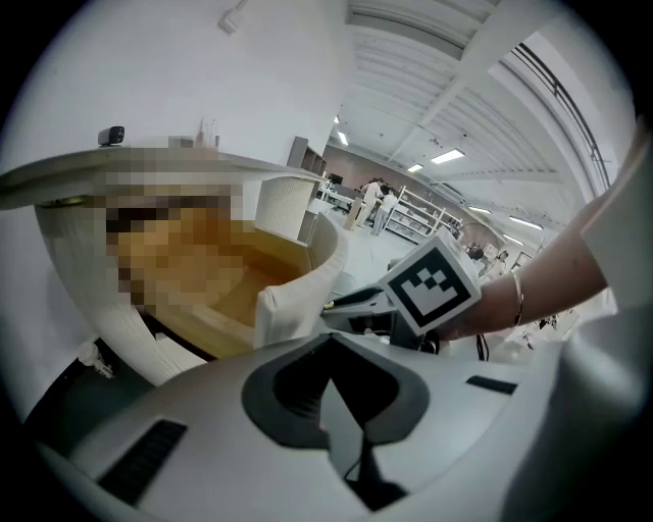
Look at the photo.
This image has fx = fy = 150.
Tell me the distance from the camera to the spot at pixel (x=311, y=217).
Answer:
Roughly 137.7 centimeters.
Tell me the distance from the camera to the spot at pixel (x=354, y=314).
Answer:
Roughly 16.1 centimeters.
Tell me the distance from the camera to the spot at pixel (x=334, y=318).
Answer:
Roughly 18.0 centimeters.
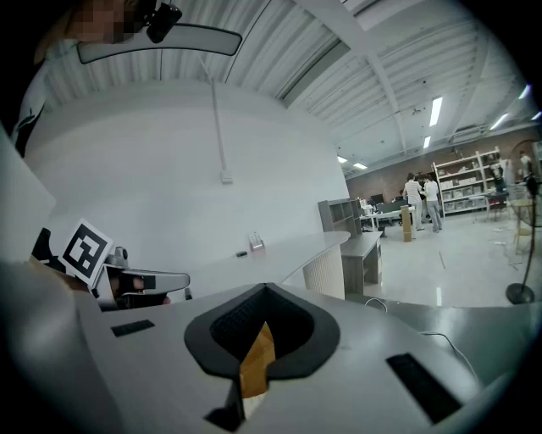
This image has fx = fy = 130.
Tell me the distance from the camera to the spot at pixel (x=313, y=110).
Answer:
Roughly 164.4 centimeters.
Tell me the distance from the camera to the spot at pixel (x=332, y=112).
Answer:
Roughly 169.1 centimeters.
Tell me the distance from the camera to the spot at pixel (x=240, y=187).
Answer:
Roughly 92.4 centimeters.
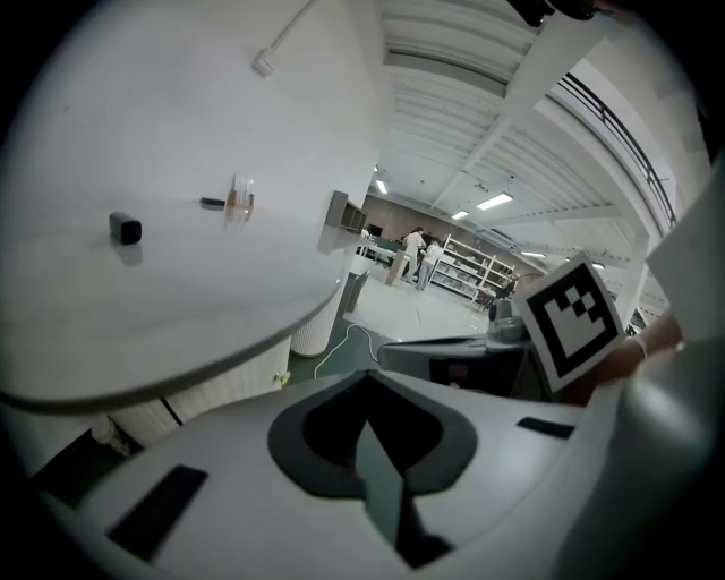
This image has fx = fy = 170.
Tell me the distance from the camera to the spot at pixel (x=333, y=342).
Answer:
Roughly 113.8 centimeters.
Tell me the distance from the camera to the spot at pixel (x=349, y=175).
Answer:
Roughly 136.1 centimeters.
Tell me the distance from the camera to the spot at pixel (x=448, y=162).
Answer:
Roughly 246.4 centimeters.
